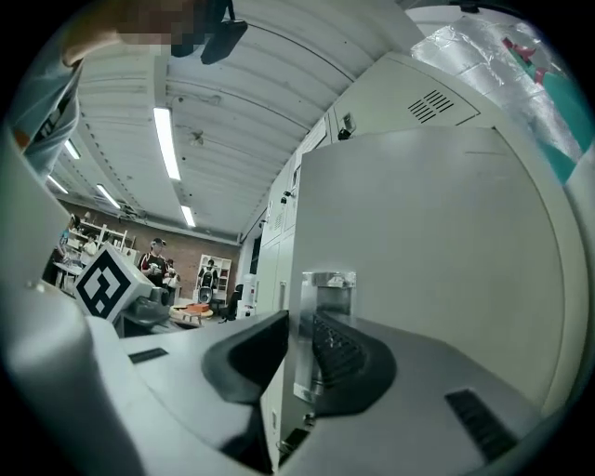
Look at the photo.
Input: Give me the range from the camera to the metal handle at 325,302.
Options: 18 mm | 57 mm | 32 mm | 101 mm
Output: 101 mm
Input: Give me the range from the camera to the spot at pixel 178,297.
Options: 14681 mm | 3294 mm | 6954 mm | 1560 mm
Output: 3294 mm
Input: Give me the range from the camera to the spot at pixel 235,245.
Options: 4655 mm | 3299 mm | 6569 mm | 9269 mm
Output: 4655 mm
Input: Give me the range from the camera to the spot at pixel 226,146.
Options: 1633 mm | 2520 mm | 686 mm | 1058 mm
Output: 1633 mm
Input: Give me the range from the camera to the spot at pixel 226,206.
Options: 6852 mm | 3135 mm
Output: 3135 mm
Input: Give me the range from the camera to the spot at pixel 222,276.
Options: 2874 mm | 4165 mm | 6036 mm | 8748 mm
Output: 4165 mm
